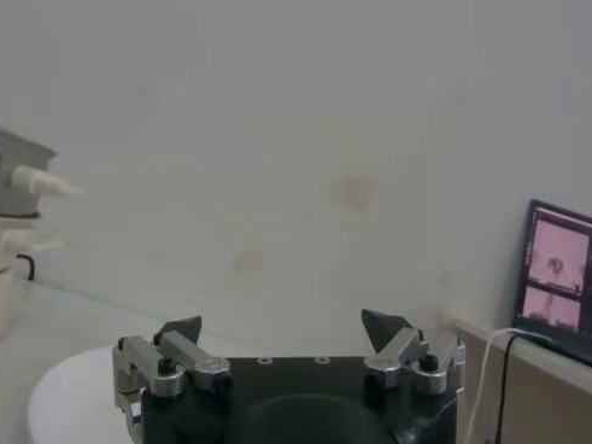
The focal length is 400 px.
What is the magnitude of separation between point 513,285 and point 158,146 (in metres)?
0.71

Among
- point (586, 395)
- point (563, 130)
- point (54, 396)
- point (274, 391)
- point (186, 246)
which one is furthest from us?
point (563, 130)

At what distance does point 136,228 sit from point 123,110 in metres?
0.21

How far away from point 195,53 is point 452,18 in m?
0.49

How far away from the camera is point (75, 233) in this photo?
2.212 ft

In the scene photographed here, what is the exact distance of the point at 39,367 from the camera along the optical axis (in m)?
0.40

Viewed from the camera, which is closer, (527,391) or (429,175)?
(527,391)

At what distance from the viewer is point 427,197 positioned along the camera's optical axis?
762 millimetres

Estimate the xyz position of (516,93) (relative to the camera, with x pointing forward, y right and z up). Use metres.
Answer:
(0.788, 0.418, 0.244)

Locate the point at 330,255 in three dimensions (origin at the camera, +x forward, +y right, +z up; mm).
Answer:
(736, 63, -61)

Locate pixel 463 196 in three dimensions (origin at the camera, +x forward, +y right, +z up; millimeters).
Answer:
(771, 313, 48)

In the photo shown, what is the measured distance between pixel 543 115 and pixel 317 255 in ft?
1.68

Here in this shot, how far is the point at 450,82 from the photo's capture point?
0.77m

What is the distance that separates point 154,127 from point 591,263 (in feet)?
2.77

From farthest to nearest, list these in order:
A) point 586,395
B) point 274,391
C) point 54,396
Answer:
1. point 586,395
2. point 54,396
3. point 274,391

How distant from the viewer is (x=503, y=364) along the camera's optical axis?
0.58 metres

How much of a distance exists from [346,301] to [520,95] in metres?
0.51

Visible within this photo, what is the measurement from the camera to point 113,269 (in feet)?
2.24

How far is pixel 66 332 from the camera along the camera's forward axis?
20.01 inches

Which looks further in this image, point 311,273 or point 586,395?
point 311,273

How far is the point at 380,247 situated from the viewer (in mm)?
749

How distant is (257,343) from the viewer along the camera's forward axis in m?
0.72
